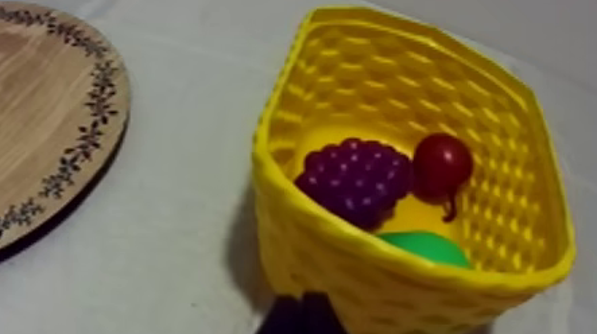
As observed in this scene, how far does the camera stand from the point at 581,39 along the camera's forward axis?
59.4 cm

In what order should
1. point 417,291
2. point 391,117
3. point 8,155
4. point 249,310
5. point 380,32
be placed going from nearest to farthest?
point 417,291 < point 249,310 < point 8,155 < point 380,32 < point 391,117

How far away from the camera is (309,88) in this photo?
1.246ft

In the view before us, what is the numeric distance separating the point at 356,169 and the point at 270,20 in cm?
25.4

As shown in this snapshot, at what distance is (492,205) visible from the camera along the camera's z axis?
0.35 m

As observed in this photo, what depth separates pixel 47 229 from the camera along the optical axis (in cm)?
29.0

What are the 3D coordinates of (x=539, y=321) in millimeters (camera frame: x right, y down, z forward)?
(171, 108, 332)

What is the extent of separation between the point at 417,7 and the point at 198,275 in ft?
1.49

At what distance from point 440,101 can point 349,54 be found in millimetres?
81

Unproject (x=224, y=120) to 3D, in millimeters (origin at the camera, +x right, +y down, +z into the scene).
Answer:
(-56, -35, 396)

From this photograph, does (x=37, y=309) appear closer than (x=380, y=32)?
Yes

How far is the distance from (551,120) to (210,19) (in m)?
0.38

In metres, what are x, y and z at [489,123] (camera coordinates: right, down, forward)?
(0.144, -0.034, 0.378)

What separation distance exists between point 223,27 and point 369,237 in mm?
337

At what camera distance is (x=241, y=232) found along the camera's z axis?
0.33 metres

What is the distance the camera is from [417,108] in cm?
40.5

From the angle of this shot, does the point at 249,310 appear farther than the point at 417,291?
Yes

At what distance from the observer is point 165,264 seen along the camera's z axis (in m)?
0.30

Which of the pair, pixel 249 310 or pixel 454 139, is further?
pixel 454 139

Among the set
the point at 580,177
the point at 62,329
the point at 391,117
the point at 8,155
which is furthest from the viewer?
the point at 580,177

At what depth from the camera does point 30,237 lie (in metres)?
0.28

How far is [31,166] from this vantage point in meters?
0.31

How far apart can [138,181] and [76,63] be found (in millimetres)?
128
